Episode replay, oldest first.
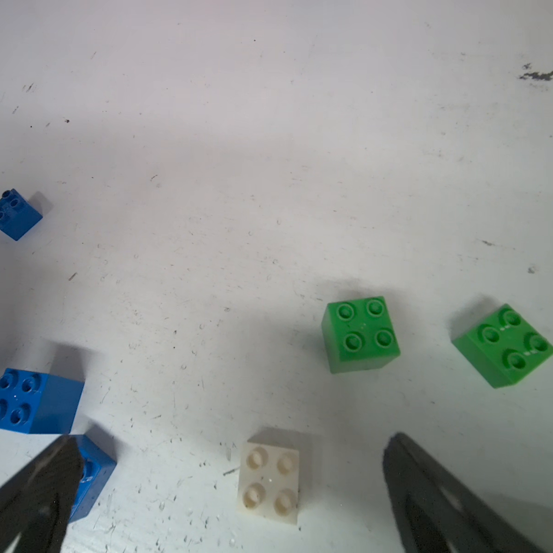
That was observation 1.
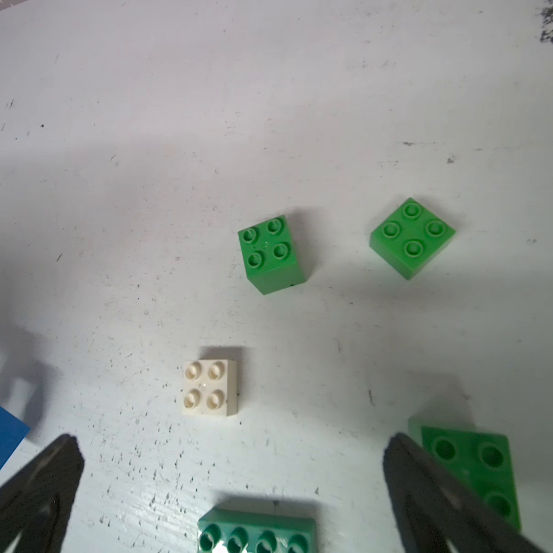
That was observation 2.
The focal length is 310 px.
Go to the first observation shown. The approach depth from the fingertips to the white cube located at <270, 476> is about 4.0 centimetres.
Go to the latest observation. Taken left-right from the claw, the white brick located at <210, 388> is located 1.5 centimetres to the left.
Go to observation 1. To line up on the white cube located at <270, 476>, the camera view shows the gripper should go down.
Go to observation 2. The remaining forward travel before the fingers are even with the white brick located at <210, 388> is 8.3 centimetres.
